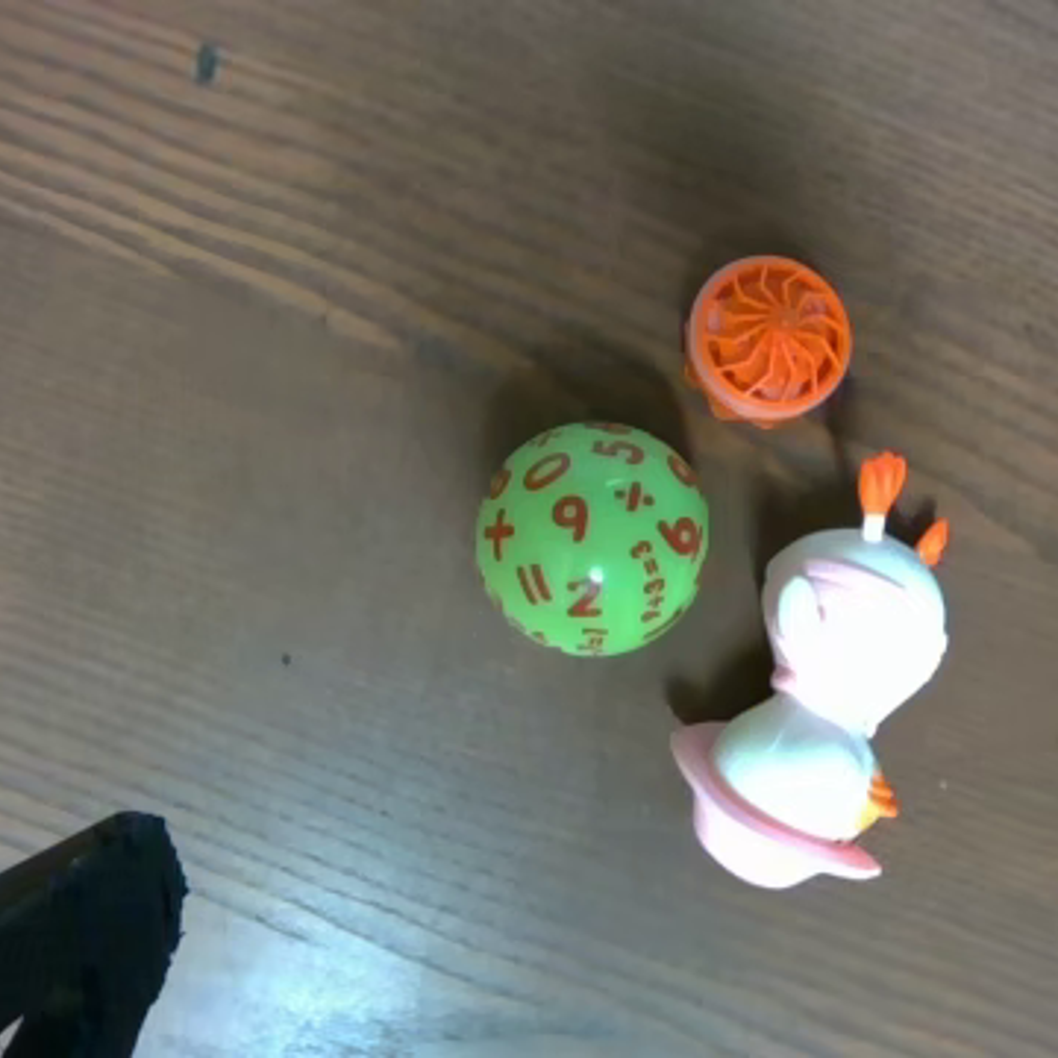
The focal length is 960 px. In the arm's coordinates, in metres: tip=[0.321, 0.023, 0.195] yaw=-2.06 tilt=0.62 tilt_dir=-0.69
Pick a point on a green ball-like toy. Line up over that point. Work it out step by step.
Green ball-like toy: at (592, 512)
Where the gripper would land: (515, 735)
Offset right in the image ≈ 0.016 m
Offset up in the image ≈ 0.059 m
Image right, in the arm's axes = (cos(yaw), sin(yaw)) = (cos(-2.06), sin(-2.06)) = (-0.470, -0.883)
Image up, in the arm's axes = (-sin(yaw), cos(yaw)) = (0.883, -0.470)
Move = offset right × image right + offset up × image up = 0.016 × (-0.470, -0.883) + 0.059 × (0.883, -0.470) = (0.045, -0.042) m
New position = tip + move = (0.321, 0.023) + (0.045, -0.042) = (0.366, -0.019) m
Length of the move = √(0.045² + (-0.042)²) = 0.062 m
Lined up to begin with (within 0.02 m)? 0.062 ≥ 0.02, so no
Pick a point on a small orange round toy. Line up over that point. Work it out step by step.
Small orange round toy: at (768, 324)
Where the gripper would land: (515, 735)
Offset right in the image ≈ 0.075 m
Offset up in the image ≈ 0.127 m
Image right, in the arm's axes = (cos(yaw), sin(yaw)) = (cos(-2.06), sin(-2.06)) = (-0.470, -0.883)
Image up, in the arm's axes = (-sin(yaw), cos(yaw)) = (0.883, -0.470)
Move = offset right × image right + offset up × image up = 0.075 × (-0.470, -0.883) + 0.127 × (0.883, -0.470) = (0.077, -0.126) m
New position = tip + move = (0.321, 0.023) + (0.077, -0.126) = (0.398, -0.103) m
Length of the move = √(0.077² + (-0.126)²) = 0.148 m
Lined up to begin with (within 0.02 m)? 0.148 ≥ 0.02, so no
